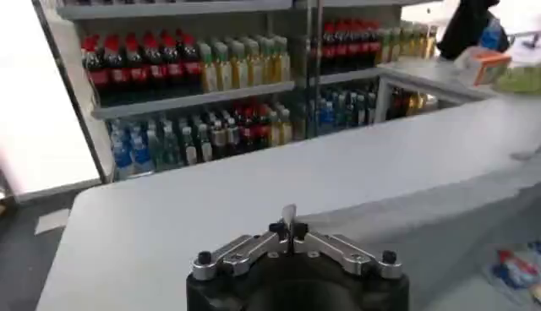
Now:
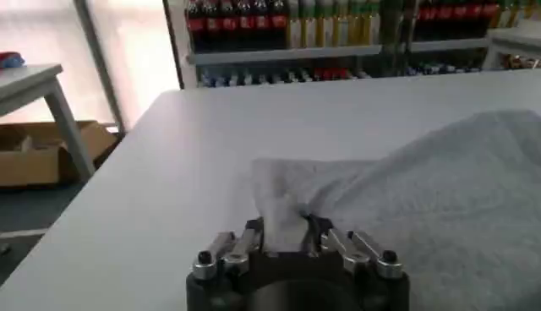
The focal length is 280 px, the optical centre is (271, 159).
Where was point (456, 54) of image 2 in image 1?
[355, 81]
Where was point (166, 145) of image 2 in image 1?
[111, 303]
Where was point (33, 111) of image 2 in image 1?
out of view
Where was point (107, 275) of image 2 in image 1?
out of view
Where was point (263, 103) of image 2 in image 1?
[208, 207]
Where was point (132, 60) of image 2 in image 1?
[15, 112]
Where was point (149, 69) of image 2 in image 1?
[41, 120]
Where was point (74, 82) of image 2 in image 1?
out of view
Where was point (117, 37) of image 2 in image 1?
out of view
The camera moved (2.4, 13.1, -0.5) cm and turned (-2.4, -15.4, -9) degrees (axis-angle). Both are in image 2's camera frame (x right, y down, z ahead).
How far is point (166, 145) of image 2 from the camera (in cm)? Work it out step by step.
In image 1: (111, 303)
Lens distortion: small
Without the rotation = (111, 303) rotated by (2.4, 15.4, 9) degrees = (185, 256)
Shift in y = 256 − 145 = 111 px
Pixels from centre = 256 − 159 = 97 px
Depth = (focal length × move down − pixels from centre × move ahead) / shift = (280 × 13.1 − 97 × (-0.5)) / 111 = (3668 − (-48.5)) / 111 = 3716.5 / 111 = 33.5 cm
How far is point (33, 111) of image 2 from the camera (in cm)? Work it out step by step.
In image 1: out of view, so can't triangulate
Estimated depth ≈ 188.0 cm
